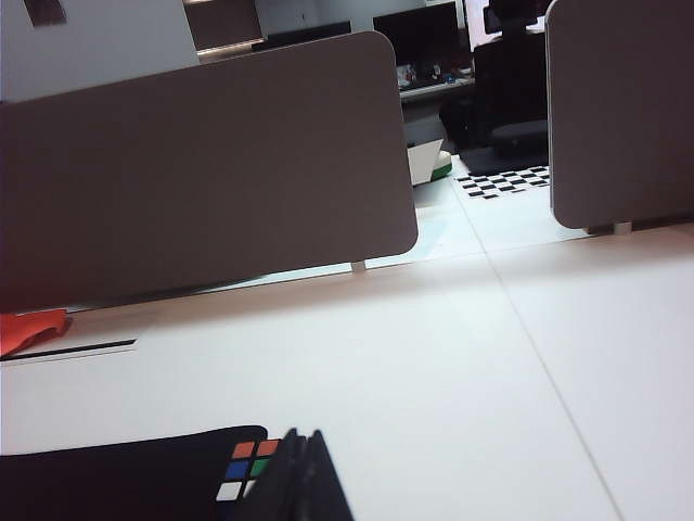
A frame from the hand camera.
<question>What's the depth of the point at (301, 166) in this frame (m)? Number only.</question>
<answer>0.706</answer>
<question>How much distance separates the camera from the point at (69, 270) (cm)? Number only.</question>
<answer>80.1</answer>
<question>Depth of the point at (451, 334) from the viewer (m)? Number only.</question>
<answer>0.575</answer>
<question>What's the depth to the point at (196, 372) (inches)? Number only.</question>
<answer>23.6</answer>
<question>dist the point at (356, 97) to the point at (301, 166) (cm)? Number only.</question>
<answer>12.3</answer>
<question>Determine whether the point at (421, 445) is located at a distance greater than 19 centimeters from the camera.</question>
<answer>Yes.</answer>
